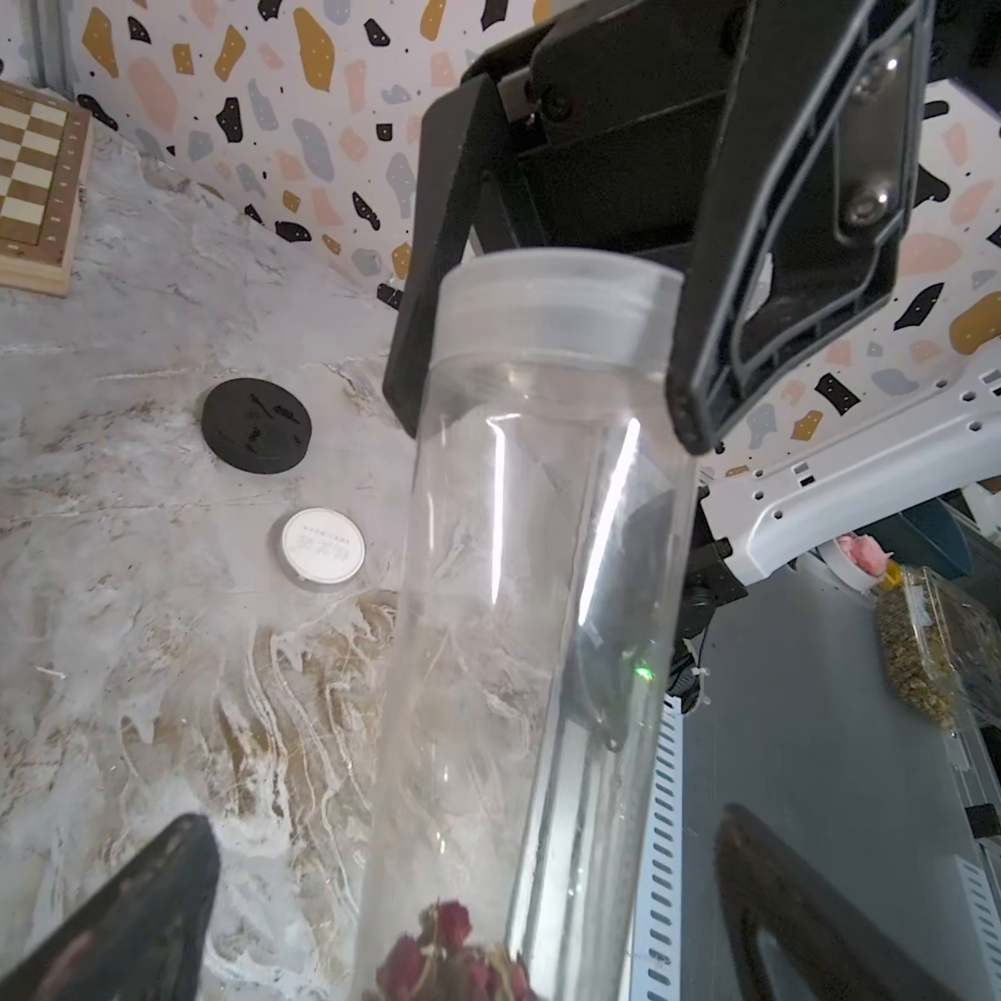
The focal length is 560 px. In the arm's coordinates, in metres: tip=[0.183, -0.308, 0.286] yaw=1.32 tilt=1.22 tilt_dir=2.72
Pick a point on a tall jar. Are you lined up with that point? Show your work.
Tall jar: pixel (546, 846)
Going straight down, the gripper lands at: (250, 976)
Offset right in the image ≈ 0.013 m
Offset up in the image ≈ -0.001 m
Image right, in the arm's axes = (cos(yaw), sin(yaw)) = (cos(1.32), sin(1.32)) = (0.248, 0.969)
Image up, in the arm's axes = (-sin(yaw), cos(yaw)) = (-0.969, 0.248)
Move = offset right × image right + offset up × image up = 0.013 × (0.248, 0.969) + (-0.001) × (-0.969, 0.248) = (0.004, 0.012) m
Goal = tip + move = (0.183, -0.308) + (0.004, 0.012) = (0.187, -0.296) m
Length of the move = √(0.004² + 0.012²) = 0.013 m
Lined up (within 0.02 m)? 0.013 < 0.02, so yes
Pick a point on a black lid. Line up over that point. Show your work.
Black lid: pixel (257, 419)
Going straight down, the gripper lands at: (250, 976)
Offset right in the image ≈ -0.080 m
Offset up in the image ≈ 0.344 m
Image right, in the arm's axes = (cos(yaw), sin(yaw)) = (cos(1.32), sin(1.32)) = (0.248, 0.969)
Image up, in the arm's axes = (-sin(yaw), cos(yaw)) = (-0.969, 0.248)
Move = offset right × image right + offset up × image up = -0.080 × (0.248, 0.969) + 0.344 × (-0.969, 0.248) = (-0.353, 0.008) m
Goal = tip + move = (0.183, -0.308) + (-0.353, 0.008) = (-0.170, -0.300) m
Length of the move = √((-0.353)² + 0.008²) = 0.353 m
Lined up before the move (within 0.02 m)? 0.353 ≥ 0.02, so no
